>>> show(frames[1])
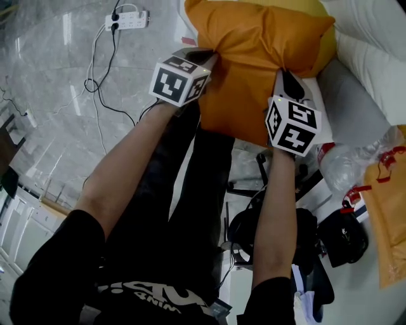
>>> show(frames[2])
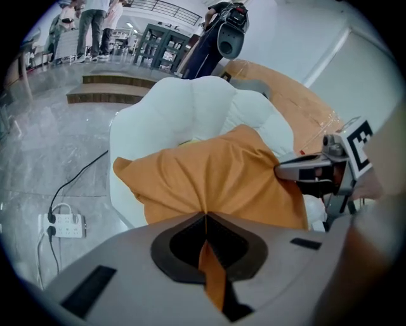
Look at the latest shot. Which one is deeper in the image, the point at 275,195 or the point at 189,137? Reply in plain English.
Of the point at 189,137 and the point at 275,195, the one sitting further away is the point at 189,137.
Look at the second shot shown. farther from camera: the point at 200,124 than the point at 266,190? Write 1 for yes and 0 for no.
1
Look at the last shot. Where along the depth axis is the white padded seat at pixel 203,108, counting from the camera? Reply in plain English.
The depth at the white padded seat at pixel 203,108 is 40.9 cm.
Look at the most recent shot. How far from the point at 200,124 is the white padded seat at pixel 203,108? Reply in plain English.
Straight-line distance, the white padded seat at pixel 203,108 to the point at 200,124: 7.5 cm.
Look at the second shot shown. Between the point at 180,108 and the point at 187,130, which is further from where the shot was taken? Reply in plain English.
Out of the point at 187,130 and the point at 180,108, the one further from the camera is the point at 187,130.
